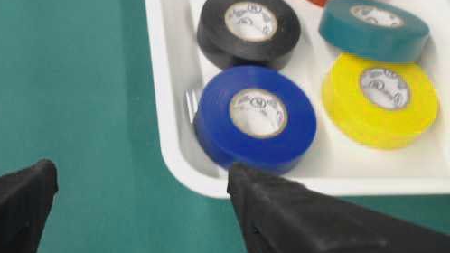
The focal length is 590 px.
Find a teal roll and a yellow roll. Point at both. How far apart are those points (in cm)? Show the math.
Teal roll: pixel (374, 30), depth ≈ 38.8 cm
Yellow roll: pixel (382, 104), depth ≈ 41.2 cm
Difference in the image plane ≈ 4.9 cm
Depth difference = 41.2 - 38.8 = 2.4 cm
Distance = √(difference in the image plane² + depth difference²) = √(4.9² + 2.4²) = 5.5 cm
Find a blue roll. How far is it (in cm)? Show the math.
Location: (254, 117)
Edges: (197, 112), (316, 125)
Size in pixels = √((316 - 197)² + (125 - 112)²) = 120 px
True size ≈ 7.5 cm
Distance = focal length · true size / size in pixels = 590 · 7.5 / 120 = 36.9 cm
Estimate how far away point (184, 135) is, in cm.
37.1
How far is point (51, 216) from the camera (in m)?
0.334
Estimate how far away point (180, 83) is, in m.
0.395
